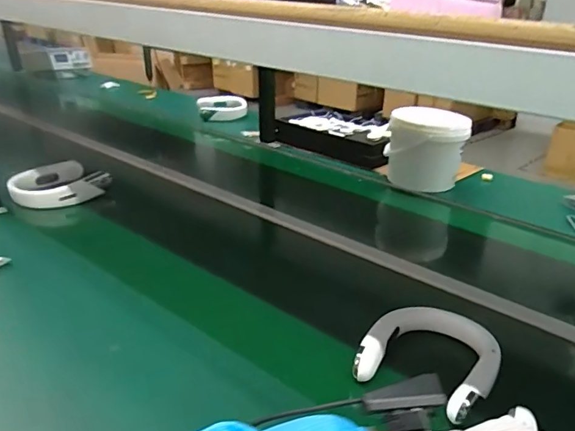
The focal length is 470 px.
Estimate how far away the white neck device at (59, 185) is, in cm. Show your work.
Opposite edges: (10, 197), (110, 174)
Actual size ≈ 25.9 cm
Size in pixels = sqrt((110 - 10)^2 + (197 - 174)^2) = 103 px
Depth = focal length * actual size / size in pixels = 470 * 25.9 / 103 = 118.2 cm
